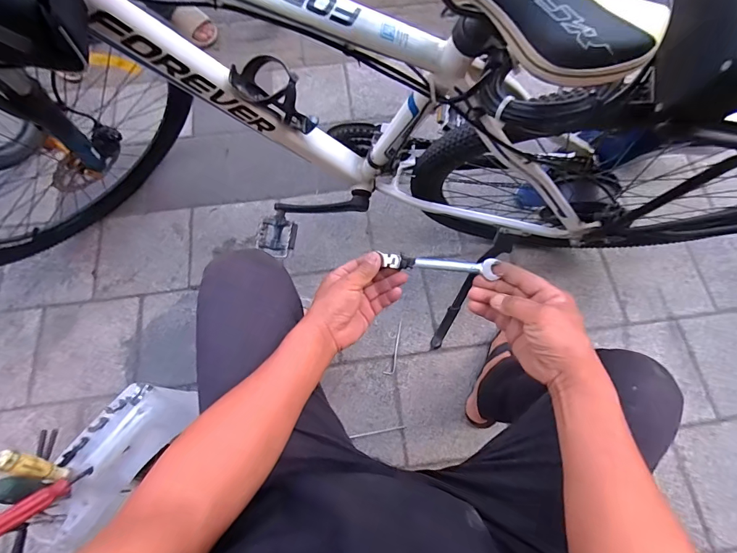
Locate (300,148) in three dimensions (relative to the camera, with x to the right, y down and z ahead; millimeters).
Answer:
(-112, -212, 624)

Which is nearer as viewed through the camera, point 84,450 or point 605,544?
point 605,544

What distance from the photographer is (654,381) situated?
0.44 meters

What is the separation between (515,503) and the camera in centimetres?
43.0

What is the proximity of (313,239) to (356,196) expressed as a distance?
0.32 meters

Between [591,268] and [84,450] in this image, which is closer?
[84,450]

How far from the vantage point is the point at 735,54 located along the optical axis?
0.28m

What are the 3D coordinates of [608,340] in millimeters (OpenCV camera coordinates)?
(626, 166, 981)

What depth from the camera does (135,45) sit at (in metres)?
0.43

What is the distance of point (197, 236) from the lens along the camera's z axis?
1.05 meters

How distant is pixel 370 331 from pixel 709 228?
678 mm

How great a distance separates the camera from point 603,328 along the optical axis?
98.6 centimetres

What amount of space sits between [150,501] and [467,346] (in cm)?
77.1

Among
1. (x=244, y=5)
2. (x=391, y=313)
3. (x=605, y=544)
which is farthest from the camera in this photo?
(x=391, y=313)

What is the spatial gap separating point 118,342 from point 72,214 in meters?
0.35

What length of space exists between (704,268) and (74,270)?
5.572 feet

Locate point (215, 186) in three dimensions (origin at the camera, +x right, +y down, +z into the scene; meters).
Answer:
(-0.481, -0.282, 1.182)

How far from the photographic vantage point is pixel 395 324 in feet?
3.19

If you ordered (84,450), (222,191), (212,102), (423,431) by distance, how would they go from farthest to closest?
1. (222,191)
2. (423,431)
3. (84,450)
4. (212,102)

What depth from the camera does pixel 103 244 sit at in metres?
1.03

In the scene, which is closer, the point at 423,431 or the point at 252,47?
the point at 423,431

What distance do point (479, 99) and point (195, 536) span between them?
52.3 cm

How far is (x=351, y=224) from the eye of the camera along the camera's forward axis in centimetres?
107.0
